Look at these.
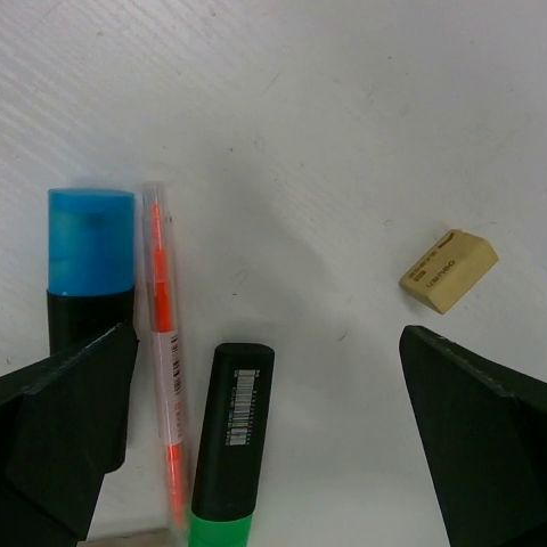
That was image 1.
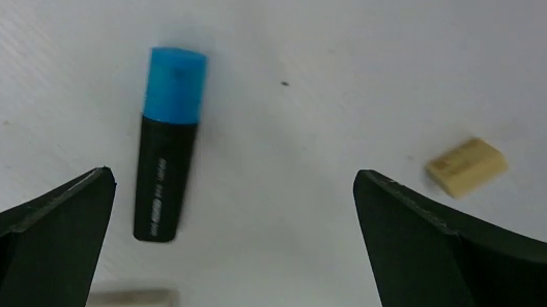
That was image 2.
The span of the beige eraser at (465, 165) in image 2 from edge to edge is 24 millimetres.
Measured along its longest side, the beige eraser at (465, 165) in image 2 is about 35 millimetres.
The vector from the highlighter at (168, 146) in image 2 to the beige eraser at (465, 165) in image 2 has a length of 155 millimetres.
